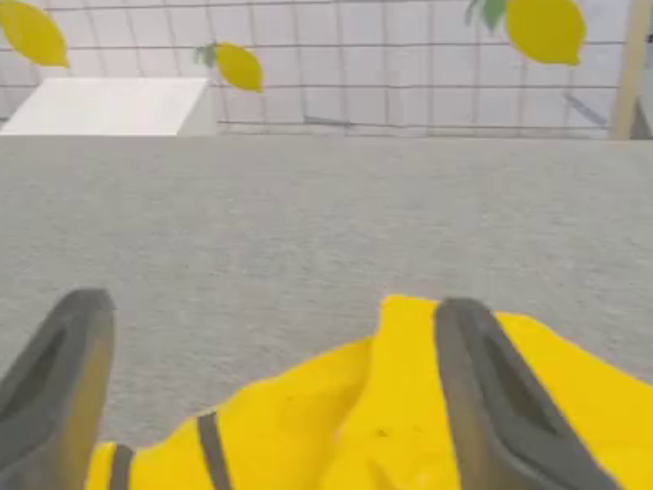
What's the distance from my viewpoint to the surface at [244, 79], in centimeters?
97.0 centimeters
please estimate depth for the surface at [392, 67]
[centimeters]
93.2 centimeters
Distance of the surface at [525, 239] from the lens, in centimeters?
34.6 centimeters
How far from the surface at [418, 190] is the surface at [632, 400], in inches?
6.3 inches
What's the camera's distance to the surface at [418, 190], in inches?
15.0 inches
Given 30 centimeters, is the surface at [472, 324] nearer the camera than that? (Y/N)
Y
